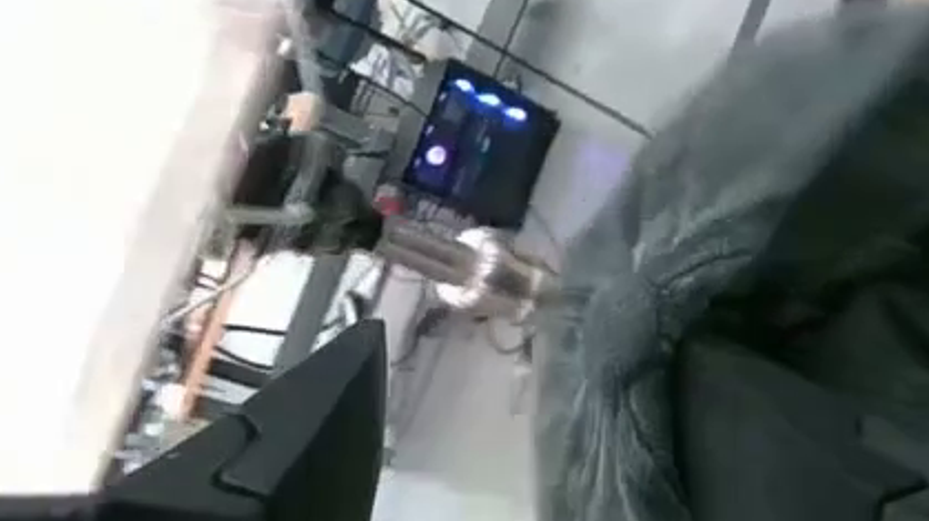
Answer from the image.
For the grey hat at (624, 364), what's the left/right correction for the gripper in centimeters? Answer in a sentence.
The arm's lateral step to align the jaws with the grey hat at (624, 364) is 1.3 cm to the right.
